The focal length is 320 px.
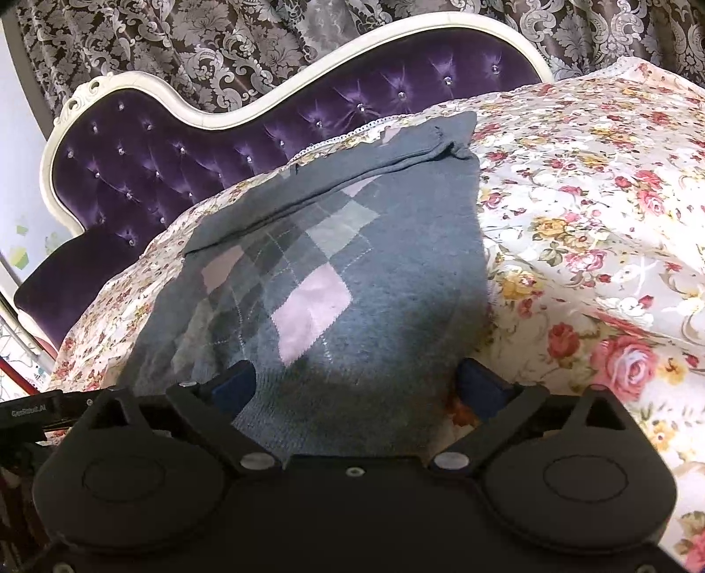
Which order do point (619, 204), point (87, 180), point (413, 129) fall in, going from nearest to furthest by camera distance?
1. point (619, 204)
2. point (413, 129)
3. point (87, 180)

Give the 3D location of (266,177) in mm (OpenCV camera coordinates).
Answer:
(-166, -207, 576)

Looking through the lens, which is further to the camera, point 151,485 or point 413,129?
point 413,129

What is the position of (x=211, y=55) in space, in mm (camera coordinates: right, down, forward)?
(-329, -530, 559)

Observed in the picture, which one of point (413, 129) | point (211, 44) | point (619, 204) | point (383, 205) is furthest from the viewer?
point (211, 44)

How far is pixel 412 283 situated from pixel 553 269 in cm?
8.3

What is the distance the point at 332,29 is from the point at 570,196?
1.929 feet

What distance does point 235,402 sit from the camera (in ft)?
0.354

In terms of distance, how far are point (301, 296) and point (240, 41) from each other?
0.720 m

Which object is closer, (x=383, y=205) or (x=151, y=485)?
(x=151, y=485)

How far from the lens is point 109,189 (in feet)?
2.151

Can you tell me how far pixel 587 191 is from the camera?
19.7cm

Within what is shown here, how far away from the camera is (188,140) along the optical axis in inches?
26.50

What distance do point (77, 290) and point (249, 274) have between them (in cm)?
62.5

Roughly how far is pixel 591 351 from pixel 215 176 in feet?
2.609

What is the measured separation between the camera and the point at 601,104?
0.295 metres

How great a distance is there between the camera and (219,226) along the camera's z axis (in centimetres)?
44.8

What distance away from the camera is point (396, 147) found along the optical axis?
0.397 metres

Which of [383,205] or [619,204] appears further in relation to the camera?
[383,205]

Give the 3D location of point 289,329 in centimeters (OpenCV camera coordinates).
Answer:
(-4.1, 2.5, 20.1)

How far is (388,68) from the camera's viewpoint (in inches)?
20.47

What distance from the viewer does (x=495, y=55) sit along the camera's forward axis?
46.6cm

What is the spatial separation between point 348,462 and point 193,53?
0.837 metres
